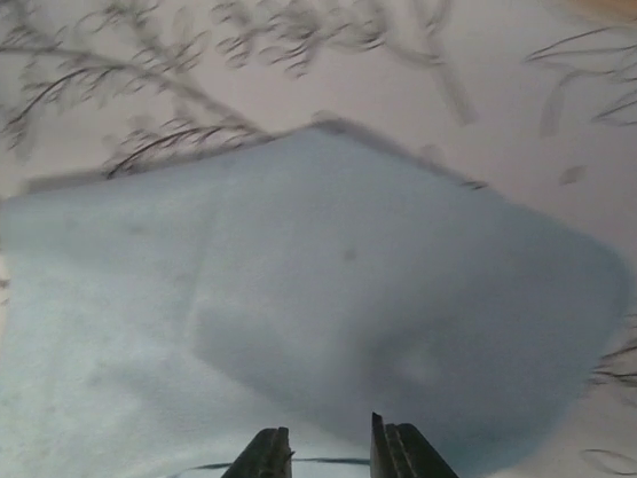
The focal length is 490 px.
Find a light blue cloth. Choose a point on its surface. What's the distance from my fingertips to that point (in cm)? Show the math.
Where the fingertips would meet: at (340, 454), depth: about 9.5 cm
Light blue cloth: at (283, 283), depth: about 11.4 cm
Ahead = object depth - fingertip depth = 11.4 - 9.5 = 1.9 cm
Right of the fingertips: about -1.3 cm
Down from the fingertips: about -3.3 cm
Total distance = sqrt(ahead^2 + right^2 + down^2) = sqrt(1.9^2 + (-1.3)^2 + (-3.3)^2) = 4.0 cm
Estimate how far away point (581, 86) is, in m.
0.091
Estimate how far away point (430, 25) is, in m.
0.096
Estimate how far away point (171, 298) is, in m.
0.123
